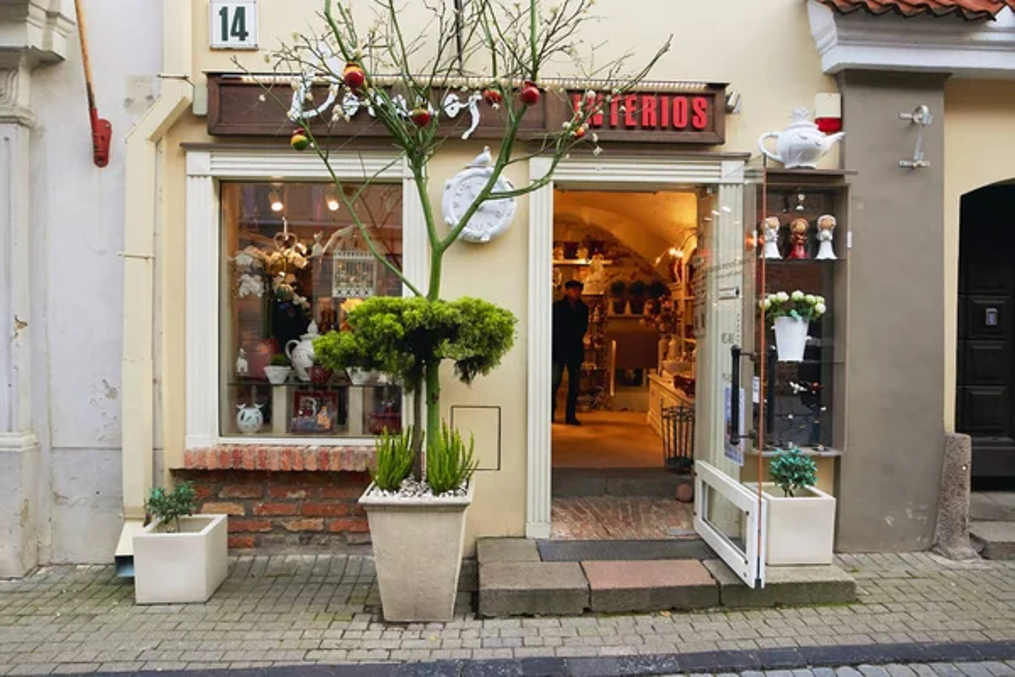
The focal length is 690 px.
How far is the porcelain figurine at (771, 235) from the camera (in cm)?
484.8
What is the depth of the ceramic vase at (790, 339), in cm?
472.7
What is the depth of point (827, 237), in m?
4.879
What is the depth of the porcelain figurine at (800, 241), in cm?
491.8
